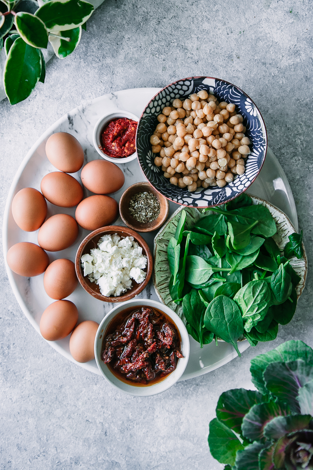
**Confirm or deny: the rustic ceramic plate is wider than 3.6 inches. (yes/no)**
yes

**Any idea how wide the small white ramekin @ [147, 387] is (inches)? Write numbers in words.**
five inches

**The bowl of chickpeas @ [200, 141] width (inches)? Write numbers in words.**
six inches

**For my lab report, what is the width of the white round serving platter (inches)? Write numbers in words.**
fifteen inches

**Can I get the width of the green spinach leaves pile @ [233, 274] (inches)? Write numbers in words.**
seven inches

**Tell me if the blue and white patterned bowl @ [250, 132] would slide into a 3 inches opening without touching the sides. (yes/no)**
no

